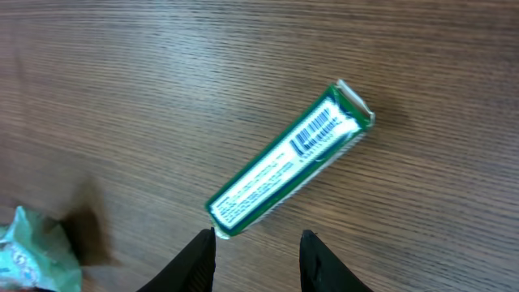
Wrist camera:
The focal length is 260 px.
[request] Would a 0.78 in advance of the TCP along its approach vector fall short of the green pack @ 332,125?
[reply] Yes
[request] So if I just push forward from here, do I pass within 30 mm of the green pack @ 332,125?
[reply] No
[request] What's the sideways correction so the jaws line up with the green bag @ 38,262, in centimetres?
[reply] Roughly 16.8 cm to the left.
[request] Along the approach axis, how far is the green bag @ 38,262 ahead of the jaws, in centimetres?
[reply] Approx. 7.2 cm.
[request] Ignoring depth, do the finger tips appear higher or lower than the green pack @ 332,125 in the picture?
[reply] The finger tips are lower in the picture.
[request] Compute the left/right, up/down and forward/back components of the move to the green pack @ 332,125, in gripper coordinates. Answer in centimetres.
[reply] Shift 3.2 cm to the right, 3.3 cm up and 3.3 cm forward.
